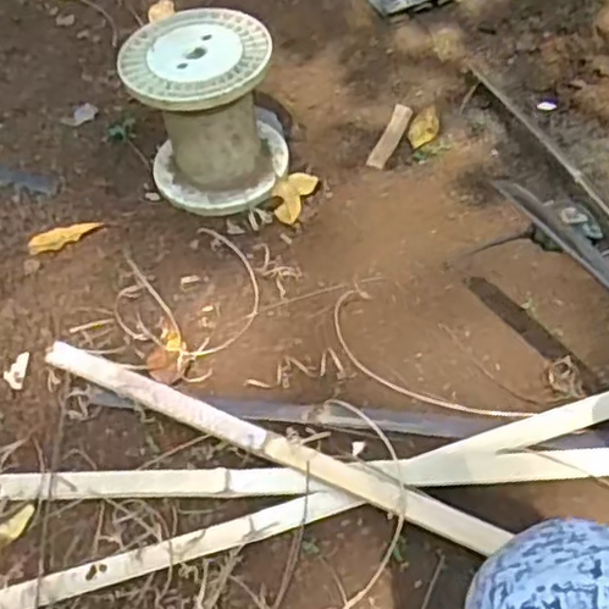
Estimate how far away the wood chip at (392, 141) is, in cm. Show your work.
Endpoints: (407, 106), (373, 168)
Physical size: about 10.6 cm
Apparent size = sqrt((407 - 373)^2 + (168 - 106)^2) = 71 px
Focal length: about 790 px
Distance from the camera = focal length * physical size / apparent size = 790 * 10.6 / 71 = 117.9 cm
